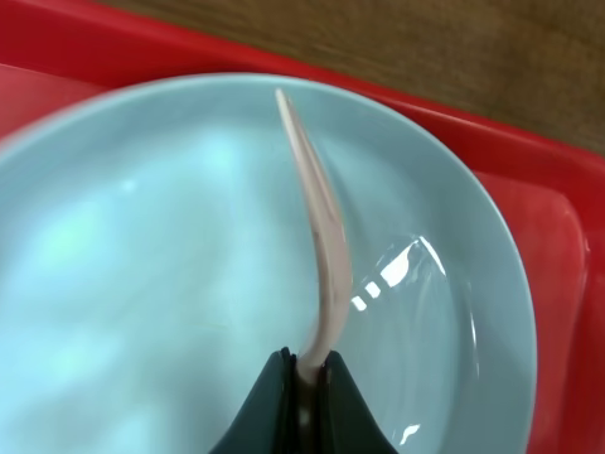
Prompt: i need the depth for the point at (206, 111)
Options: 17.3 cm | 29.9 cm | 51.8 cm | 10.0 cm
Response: 10.0 cm

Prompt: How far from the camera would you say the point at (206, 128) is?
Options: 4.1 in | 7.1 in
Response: 4.1 in

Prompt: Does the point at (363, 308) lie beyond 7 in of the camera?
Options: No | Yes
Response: No

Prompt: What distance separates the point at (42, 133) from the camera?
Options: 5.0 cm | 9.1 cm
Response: 9.1 cm

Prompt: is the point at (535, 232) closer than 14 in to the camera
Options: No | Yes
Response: Yes

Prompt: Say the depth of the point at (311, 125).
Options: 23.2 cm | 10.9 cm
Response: 10.9 cm

